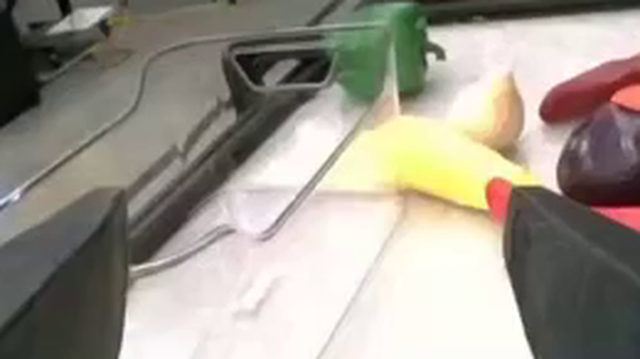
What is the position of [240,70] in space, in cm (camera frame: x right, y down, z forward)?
(-7.5, -10.2, 73.3)

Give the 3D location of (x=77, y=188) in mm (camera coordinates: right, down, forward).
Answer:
(-818, 29, 2640)

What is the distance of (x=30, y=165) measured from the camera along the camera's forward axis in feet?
9.434

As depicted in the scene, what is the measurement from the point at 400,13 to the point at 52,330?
56.9cm

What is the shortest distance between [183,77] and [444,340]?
315.0 centimetres

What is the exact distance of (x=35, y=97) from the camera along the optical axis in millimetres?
3505

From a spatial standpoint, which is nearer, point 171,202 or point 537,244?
point 537,244

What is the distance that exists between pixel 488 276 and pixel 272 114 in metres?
0.284

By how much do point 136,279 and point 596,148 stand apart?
26.7 centimetres

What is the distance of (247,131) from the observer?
618 millimetres

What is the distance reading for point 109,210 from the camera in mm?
95

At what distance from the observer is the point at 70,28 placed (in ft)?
12.835

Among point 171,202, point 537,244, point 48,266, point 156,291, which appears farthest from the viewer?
point 171,202

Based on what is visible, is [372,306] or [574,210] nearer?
[574,210]

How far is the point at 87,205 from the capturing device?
0.098 meters

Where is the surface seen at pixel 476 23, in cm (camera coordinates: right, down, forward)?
(14.6, -14.8, 75.7)

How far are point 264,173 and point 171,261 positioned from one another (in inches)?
4.42

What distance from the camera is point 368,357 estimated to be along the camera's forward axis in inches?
14.92

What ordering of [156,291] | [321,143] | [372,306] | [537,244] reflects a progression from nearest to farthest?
1. [537,244]
2. [372,306]
3. [156,291]
4. [321,143]

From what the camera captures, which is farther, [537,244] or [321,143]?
[321,143]

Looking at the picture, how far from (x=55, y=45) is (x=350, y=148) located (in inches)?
143.00

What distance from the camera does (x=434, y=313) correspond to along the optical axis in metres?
0.399

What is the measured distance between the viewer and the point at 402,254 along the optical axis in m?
0.448
